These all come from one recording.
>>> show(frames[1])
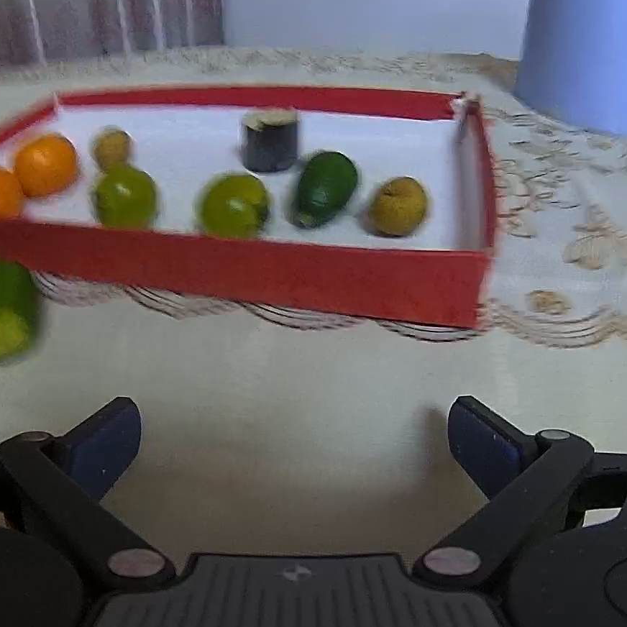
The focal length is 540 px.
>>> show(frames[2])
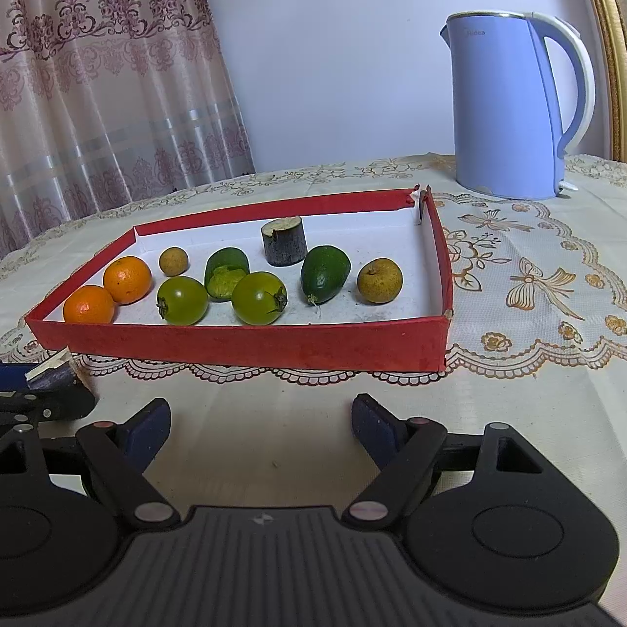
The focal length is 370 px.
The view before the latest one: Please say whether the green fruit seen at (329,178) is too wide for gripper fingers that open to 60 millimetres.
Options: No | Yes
No
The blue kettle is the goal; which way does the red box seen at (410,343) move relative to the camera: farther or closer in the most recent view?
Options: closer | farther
farther
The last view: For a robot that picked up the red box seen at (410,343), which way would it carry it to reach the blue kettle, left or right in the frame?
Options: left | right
right
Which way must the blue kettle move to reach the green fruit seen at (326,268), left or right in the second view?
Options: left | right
left
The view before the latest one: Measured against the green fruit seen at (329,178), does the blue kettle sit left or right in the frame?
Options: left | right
right
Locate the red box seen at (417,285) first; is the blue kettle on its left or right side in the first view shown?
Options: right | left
right
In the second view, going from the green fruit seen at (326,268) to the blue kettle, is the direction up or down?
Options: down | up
up
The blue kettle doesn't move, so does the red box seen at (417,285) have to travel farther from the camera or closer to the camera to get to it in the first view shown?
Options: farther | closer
farther
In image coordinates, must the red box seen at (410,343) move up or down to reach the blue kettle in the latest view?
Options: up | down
up
